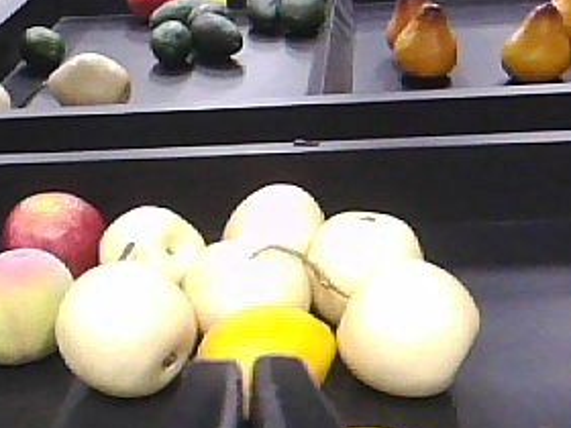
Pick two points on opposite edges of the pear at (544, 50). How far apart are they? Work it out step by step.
Real span ≈ 7.1 cm
Endpoints: (518, 28), (566, 69)
Apparent span = √((566 - 518)² + (69 - 28)²) = 63 px
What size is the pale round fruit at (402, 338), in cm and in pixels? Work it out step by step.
Real span ≈ 7.9 cm
Endpoints: (377, 389), (438, 268)
Apparent span = √((438 - 377)² + (389 - 268)²) = 136 px
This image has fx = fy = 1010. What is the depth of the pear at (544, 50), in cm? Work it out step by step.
Distance from the camera = focal length · real span / apparent span = 1010 · 7.1 / 63 = 113.8 cm
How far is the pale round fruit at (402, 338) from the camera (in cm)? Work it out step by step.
Distance from the camera = focal length · real span / apparent span = 1010 · 7.9 / 136 = 58.7 cm
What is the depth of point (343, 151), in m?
0.812
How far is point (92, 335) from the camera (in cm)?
59.7
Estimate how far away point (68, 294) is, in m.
0.623
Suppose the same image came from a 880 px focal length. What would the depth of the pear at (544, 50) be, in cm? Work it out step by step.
Distance from the camera = focal length · real span / apparent span = 880 · 7.1 / 63 = 99.2 cm
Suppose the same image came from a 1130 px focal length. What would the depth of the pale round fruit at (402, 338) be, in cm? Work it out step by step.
Distance from the camera = focal length · real span / apparent span = 1130 · 7.9 / 136 = 65.6 cm
